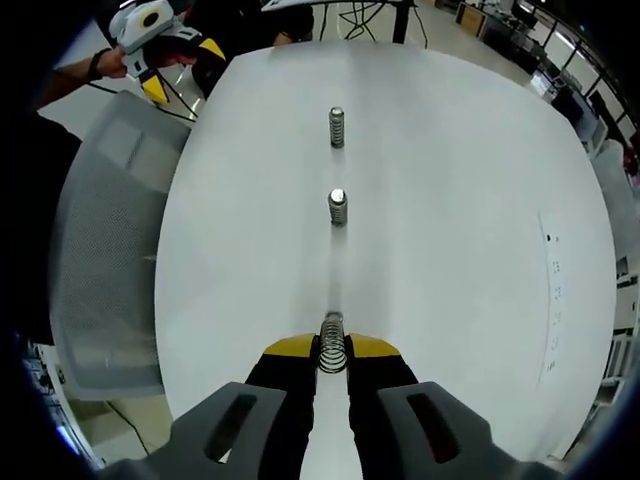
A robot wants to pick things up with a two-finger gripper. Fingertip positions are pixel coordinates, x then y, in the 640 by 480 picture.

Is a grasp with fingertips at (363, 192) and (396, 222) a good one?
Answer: No

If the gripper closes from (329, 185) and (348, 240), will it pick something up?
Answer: Yes

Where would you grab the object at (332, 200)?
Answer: [[317, 212], [358, 211]]

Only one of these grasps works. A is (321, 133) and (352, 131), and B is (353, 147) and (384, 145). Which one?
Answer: A

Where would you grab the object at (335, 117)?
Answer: [[327, 138], [346, 122]]

